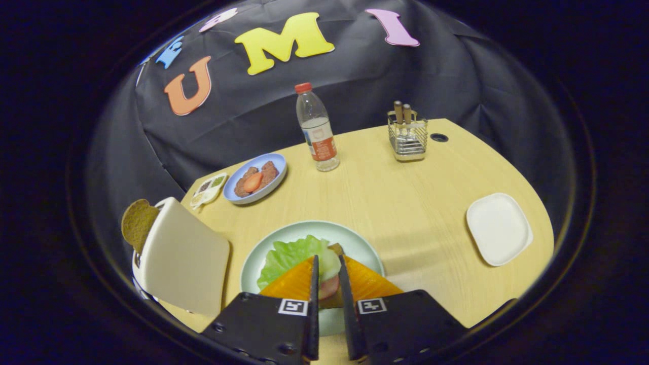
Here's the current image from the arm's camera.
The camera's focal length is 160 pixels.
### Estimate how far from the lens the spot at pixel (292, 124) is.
It's 62.8 centimetres away.

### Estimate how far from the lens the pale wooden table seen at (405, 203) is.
It's 27.1 centimetres away.

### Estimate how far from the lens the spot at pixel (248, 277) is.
It's 18.5 centimetres away.

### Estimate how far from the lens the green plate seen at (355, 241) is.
It's 21.8 centimetres away.

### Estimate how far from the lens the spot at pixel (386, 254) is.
It's 20.7 centimetres away.

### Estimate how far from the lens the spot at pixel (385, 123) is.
It's 65.1 centimetres away.

